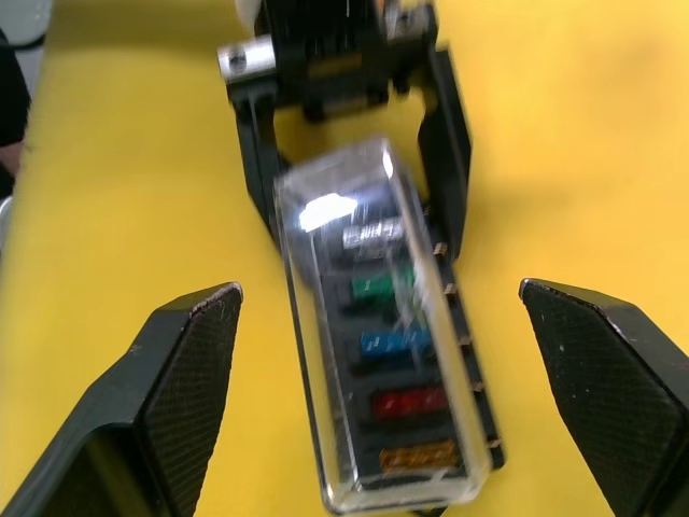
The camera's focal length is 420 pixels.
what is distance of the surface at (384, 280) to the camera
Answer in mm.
It's roughly 125 millimeters from the lens.

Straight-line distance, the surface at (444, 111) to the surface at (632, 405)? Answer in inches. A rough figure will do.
Roughly 4 inches.

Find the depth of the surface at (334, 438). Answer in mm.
Estimated at 114 millimeters.

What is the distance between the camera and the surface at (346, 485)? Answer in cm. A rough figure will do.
That's 11 centimeters.

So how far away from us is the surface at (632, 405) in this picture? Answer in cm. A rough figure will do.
The surface at (632, 405) sits about 7 centimeters away.

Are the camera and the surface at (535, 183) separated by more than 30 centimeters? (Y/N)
N.

